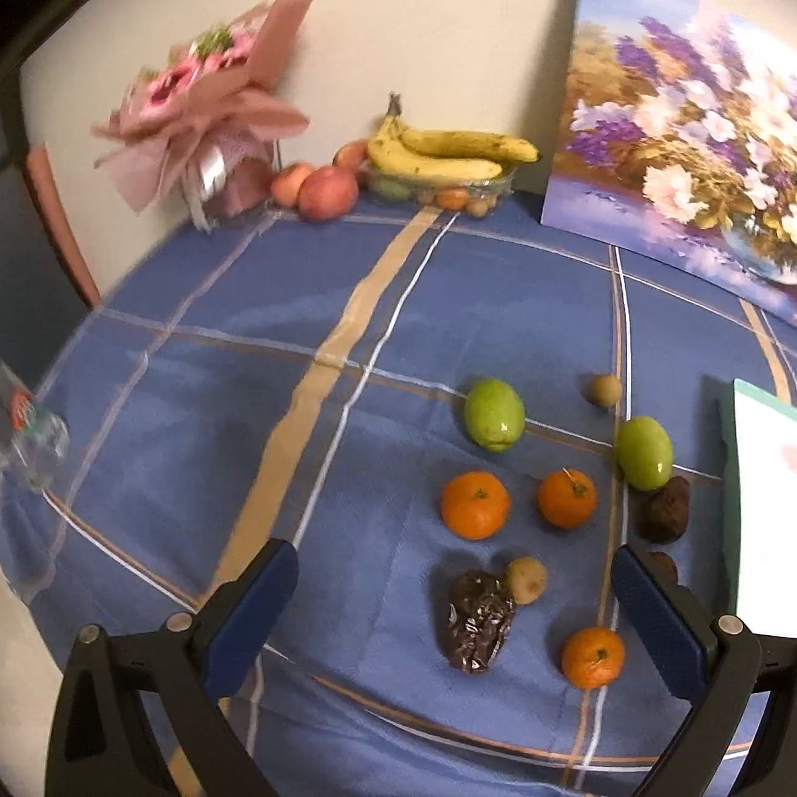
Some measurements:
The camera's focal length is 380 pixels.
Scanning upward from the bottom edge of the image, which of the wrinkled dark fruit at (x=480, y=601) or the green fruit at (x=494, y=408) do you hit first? The wrinkled dark fruit.
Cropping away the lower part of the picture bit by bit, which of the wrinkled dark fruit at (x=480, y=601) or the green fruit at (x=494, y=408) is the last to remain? The green fruit.
